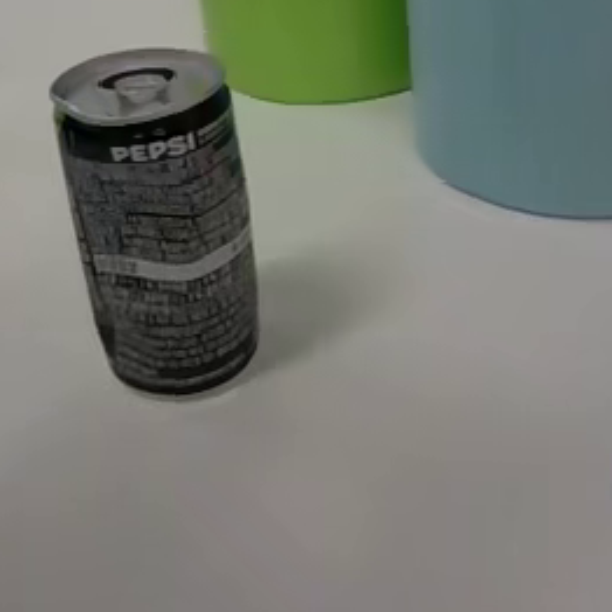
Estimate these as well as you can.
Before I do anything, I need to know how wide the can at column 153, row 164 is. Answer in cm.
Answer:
Close to 5.3 cm.
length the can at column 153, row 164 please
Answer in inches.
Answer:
About 4.3 in.
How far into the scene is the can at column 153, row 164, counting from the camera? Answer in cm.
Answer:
Maybe 26.0 cm.
